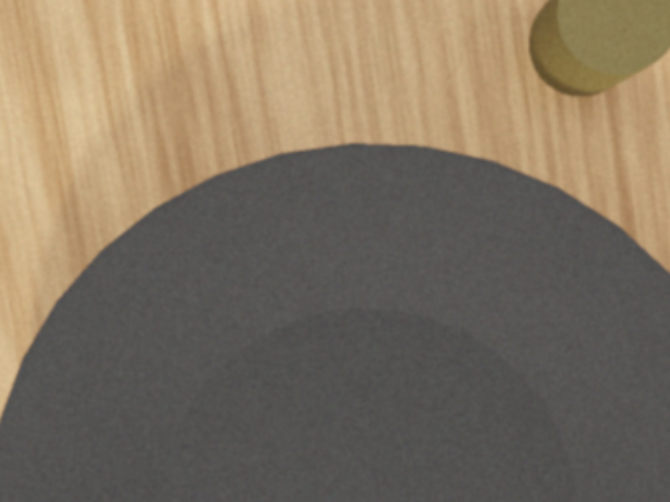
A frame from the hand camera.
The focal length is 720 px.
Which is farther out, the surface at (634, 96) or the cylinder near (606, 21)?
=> The surface at (634, 96)
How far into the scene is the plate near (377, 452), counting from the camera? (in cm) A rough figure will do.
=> Around 25 centimetres
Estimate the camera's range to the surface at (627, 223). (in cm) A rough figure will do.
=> Around 25 centimetres
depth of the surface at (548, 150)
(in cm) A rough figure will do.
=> Around 25 centimetres
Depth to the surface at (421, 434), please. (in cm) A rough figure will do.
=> Around 25 centimetres
